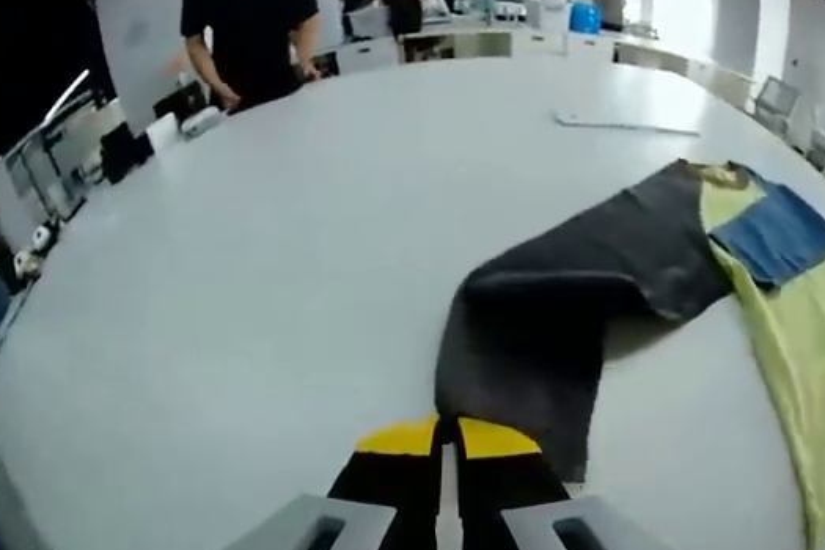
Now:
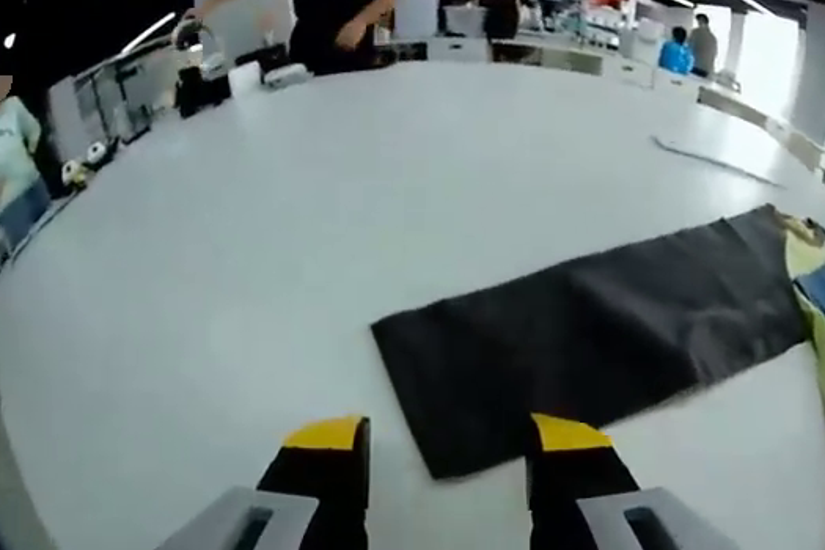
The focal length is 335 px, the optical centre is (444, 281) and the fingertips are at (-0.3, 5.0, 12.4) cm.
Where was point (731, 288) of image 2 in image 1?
[634, 261]
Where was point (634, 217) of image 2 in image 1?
[543, 199]
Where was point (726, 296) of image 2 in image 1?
[631, 270]
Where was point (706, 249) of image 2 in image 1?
[606, 226]
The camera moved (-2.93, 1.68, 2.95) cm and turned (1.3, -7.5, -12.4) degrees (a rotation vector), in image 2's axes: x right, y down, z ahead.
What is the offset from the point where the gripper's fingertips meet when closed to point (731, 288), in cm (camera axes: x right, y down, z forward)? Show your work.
Match in image 1: (634, 261)
Lens distortion: too large to triangulate
Depth ≈ 15.9 cm
Right of the camera ≈ 18.8 cm
Down from the camera ≈ 0.5 cm
From the fingertips = (right, down, depth) − fingertips = (18.8, 0.5, 15.9) − (-0.3, 5.0, 12.4) = (19.1, -4.5, 3.5) cm
Is that point where the fingertips would close? no
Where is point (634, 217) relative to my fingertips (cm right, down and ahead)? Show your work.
Match in image 1: (543, 199)
Lens distortion: too large to triangulate
Depth ≈ 24.5 cm
Right of the camera ≈ 15.9 cm
Down from the camera ≈ -5.3 cm
From the fingertips = (right, down, depth) − fingertips = (15.9, -5.3, 24.5) − (-0.3, 5.0, 12.4) = (16.2, -10.3, 12.1) cm
Is that point where the fingertips would close? no
